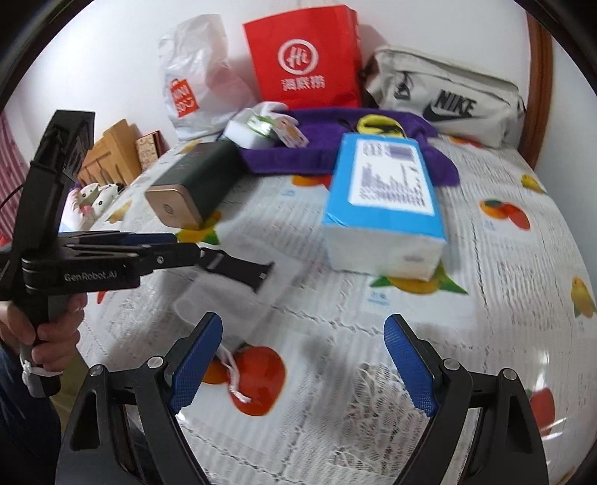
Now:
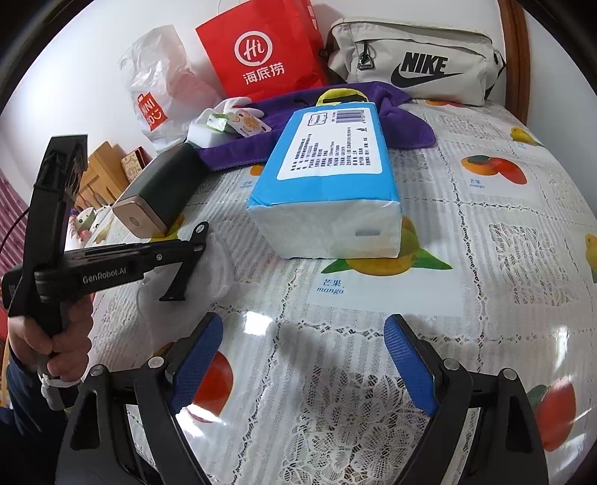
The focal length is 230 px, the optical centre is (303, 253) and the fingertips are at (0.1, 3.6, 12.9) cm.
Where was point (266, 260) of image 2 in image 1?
[318, 269]
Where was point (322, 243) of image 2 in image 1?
[375, 262]
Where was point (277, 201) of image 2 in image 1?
[352, 224]
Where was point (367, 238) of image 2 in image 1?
[412, 263]
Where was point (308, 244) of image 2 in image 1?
[363, 261]
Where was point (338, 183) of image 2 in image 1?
[403, 218]
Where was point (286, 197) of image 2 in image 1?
[360, 221]
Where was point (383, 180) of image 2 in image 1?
[436, 222]
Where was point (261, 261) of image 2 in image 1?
[313, 269]
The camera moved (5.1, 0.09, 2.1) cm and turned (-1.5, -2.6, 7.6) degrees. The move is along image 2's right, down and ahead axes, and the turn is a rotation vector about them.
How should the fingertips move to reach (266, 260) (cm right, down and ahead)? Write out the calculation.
Match in image 1: (318, 269)
Lens distortion: small
Without the rotation = (318, 269) rotated by (1.5, 2.6, -7.6) degrees = (330, 260)
Disparity in x = 330 − 266 = 64 px
Pixels from centre = 330 − 303 = 27 px
Depth = (focal length × move right − pixels from centre × move ahead) / disparity = (230 × 5.1 − 27 × 2.1) / 64 = (1173 − 56.7) / 64 = 1116.3 / 64 = 17.4 cm
Right of the camera = (x − centre x) × depth / focal length = (266 − 303) × 17.4 / 230 = -2.8 cm
Down from the camera = (y − centre y) × depth / focal length = (260 − 253) × 17.4 / 230 = 0.5 cm
From the fingertips = (right, down, depth) − fingertips = (-2.8, 0.5, 17.4) − (0.1, 3.6, 12.9) = (-2.9, -3.1, 4.5) cm
Is that point where the fingertips would close? no
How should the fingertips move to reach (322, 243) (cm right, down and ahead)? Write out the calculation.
Match in image 1: (375, 262)
Lens distortion: small
Without the rotation = (375, 262) rotated by (1.5, 2.6, -7.6) degrees = (387, 246)
Disparity in x = 387 − 322 = 65 px
Pixels from centre = 387 − 303 = 84 px
Depth = (focal length × move right − pixels from centre × move ahead) / disparity = (230 × 5.1 − 84 × 2.1) / 65 = (1173 − 176.4) / 65 = 996.6 / 65 = 15.3 cm
Right of the camera = (x − centre x) × depth / focal length = (322 − 303) × 15.3 / 230 = 1.3 cm
Down from the camera = (y − centre y) × depth / focal length = (243 − 253) × 15.3 / 230 = -0.7 cm
From the fingertips = (right, down, depth) − fingertips = (1.3, -0.7, 15.3) − (0.1, 3.6, 12.9) = (1.2, -4.3, 2.4) cm
Is that point where the fingertips would close? no
